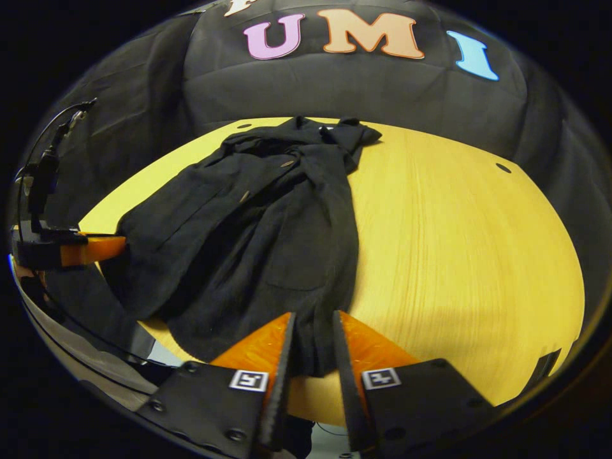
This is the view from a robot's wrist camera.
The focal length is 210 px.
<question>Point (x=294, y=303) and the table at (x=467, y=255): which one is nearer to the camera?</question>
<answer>Point (x=294, y=303) sits closer.</answer>
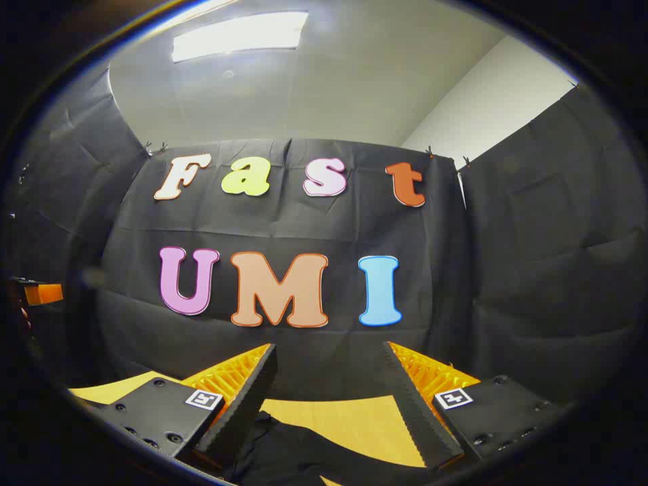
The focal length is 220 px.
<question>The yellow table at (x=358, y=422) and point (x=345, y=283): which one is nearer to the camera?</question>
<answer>The yellow table at (x=358, y=422) sits closer.</answer>
